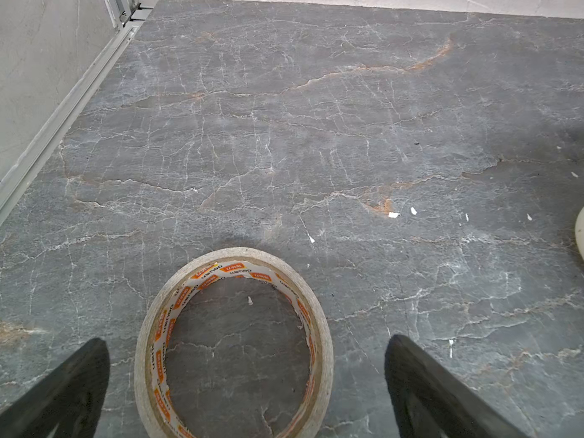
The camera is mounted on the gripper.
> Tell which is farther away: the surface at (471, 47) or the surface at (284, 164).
the surface at (471, 47)
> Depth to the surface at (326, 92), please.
about 26.2 centimeters
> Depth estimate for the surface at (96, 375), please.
about 8.4 centimeters
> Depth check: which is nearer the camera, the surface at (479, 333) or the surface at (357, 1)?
the surface at (479, 333)
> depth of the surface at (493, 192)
about 22.0 centimeters
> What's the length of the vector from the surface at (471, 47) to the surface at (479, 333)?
about 27.5 centimeters
